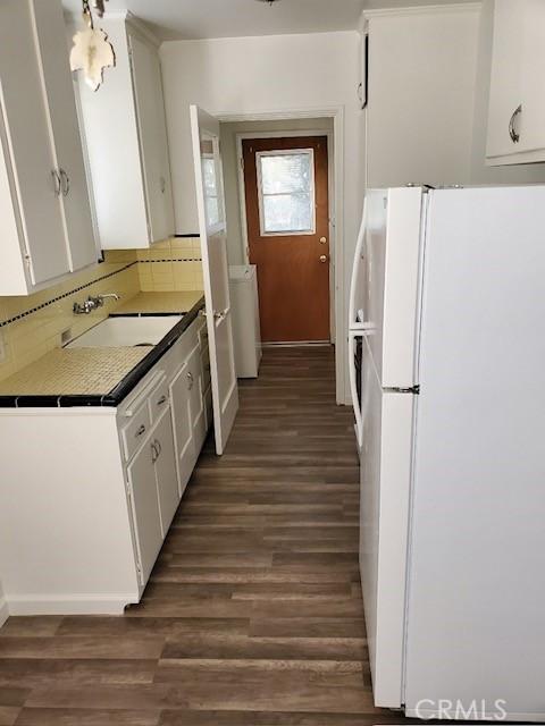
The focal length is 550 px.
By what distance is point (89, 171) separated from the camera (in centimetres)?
319

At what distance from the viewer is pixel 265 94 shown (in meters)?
3.63

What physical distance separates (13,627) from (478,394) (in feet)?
6.52

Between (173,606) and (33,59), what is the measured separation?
2159 millimetres

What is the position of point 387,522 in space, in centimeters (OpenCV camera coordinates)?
(32, 44, 153)

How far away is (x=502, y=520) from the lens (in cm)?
150

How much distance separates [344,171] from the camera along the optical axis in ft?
12.2

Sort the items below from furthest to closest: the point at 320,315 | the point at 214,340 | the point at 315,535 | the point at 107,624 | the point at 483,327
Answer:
1. the point at 320,315
2. the point at 214,340
3. the point at 315,535
4. the point at 107,624
5. the point at 483,327

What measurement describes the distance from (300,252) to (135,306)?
2442mm

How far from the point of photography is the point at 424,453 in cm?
146

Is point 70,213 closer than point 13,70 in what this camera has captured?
No

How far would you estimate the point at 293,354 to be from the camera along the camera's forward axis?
5418 millimetres

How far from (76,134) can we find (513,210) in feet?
6.13

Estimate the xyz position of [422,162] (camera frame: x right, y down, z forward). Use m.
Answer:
(0.93, -1.24, 3.39)

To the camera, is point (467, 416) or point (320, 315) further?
point (320, 315)

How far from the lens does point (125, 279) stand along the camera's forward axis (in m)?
3.68

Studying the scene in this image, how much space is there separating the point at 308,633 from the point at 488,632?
73 centimetres

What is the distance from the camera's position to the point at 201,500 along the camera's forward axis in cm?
299

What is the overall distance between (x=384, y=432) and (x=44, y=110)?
1.73 meters

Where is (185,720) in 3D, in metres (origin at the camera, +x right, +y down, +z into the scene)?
(-0.28, 1.15, 1.76)

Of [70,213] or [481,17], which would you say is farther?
[481,17]

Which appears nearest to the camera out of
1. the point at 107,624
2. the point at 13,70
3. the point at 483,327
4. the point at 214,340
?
the point at 483,327

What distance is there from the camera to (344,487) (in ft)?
10.0
